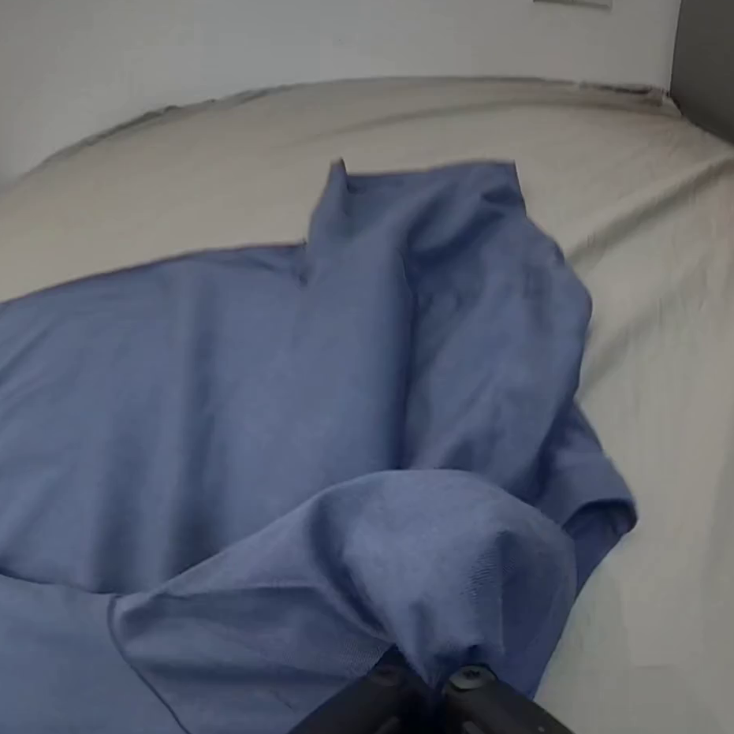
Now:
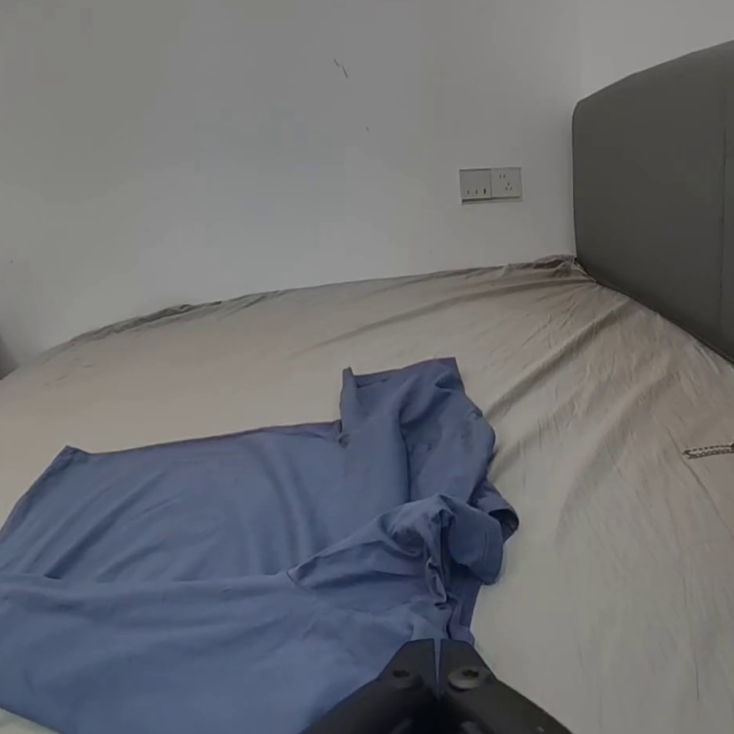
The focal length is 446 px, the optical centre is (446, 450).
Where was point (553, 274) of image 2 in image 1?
[640, 102]
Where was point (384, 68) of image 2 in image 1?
out of view
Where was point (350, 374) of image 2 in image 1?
[341, 171]
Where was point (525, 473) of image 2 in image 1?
[638, 387]
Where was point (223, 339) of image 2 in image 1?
[199, 137]
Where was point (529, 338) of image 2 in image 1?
[622, 162]
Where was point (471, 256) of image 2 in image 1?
[535, 65]
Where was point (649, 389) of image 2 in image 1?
out of view
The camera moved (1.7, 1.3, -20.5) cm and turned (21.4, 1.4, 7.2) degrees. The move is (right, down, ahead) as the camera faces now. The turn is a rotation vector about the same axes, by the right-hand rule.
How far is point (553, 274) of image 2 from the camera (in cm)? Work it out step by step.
In image 1: (640, 102)
Lens distortion: too large to triangulate
Depth by eye: about 111.9 cm
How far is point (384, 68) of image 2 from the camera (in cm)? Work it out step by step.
In image 1: out of view, so can't triangulate
Depth by eye: about 92.6 cm
